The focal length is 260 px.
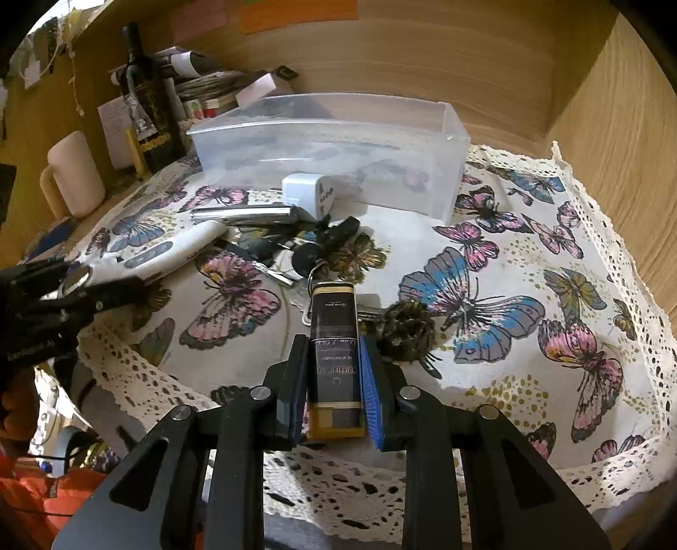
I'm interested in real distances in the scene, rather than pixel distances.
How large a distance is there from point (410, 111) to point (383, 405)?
32.4cm

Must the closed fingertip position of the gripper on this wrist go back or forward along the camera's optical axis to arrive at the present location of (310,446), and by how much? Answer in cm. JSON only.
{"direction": "back", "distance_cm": 3.5}

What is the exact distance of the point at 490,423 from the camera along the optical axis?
0.06 m

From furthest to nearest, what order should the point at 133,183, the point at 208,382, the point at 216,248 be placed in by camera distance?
the point at 133,183 → the point at 216,248 → the point at 208,382

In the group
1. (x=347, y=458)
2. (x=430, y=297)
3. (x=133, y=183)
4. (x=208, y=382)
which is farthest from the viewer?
(x=133, y=183)

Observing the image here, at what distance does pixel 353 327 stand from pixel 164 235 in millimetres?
198

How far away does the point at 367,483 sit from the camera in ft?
0.27

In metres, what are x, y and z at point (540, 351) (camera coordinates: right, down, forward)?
(0.120, 0.040, 0.112)

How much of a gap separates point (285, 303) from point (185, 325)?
65 mm

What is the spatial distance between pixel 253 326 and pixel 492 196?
0.820 ft

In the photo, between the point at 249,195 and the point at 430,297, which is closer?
the point at 430,297

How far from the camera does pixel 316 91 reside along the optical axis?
0.35 metres

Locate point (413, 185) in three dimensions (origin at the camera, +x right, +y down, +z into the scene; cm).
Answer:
(6.2, -7.4, 18.4)

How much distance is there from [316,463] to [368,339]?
0.06 meters

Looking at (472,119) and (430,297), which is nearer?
(430,297)

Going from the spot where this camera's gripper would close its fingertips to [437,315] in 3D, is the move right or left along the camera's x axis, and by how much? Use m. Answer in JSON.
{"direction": "right", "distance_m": 0.059}

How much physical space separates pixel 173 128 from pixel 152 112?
0.05 m

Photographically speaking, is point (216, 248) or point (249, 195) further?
point (249, 195)

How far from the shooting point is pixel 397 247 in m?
0.18

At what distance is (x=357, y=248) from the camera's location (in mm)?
178

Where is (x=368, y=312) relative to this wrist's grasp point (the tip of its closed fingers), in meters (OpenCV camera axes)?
(0.019, -0.019, 0.013)

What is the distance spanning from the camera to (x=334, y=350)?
0.11 metres

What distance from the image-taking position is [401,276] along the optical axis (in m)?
0.16

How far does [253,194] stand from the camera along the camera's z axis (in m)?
0.23

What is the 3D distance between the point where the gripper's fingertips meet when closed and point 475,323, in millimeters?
81

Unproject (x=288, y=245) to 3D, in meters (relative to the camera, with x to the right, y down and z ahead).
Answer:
(-0.031, -0.026, 0.182)

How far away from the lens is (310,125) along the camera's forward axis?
0.17m
